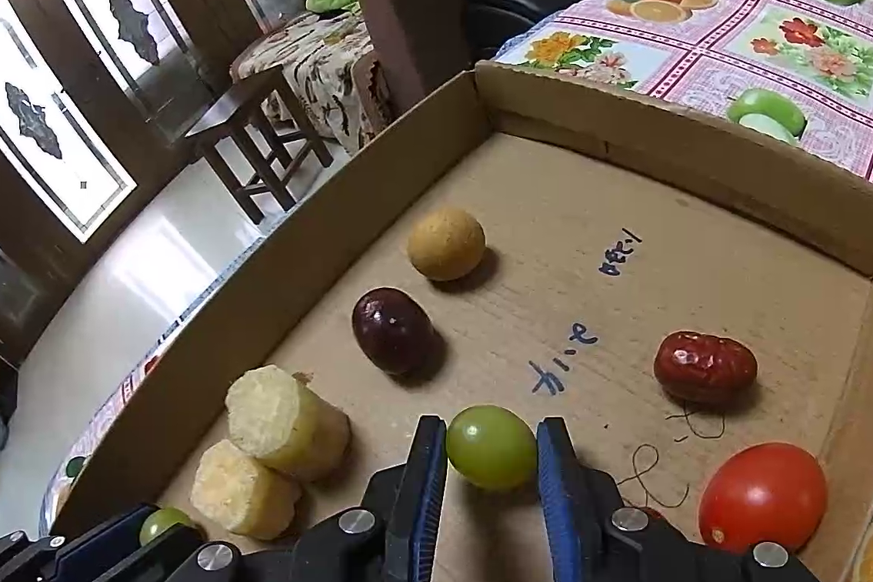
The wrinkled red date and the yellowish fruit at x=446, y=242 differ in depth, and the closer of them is the wrinkled red date.
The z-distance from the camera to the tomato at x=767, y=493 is 89 millimetres.
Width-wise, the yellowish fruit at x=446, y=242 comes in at 28 millimetres.
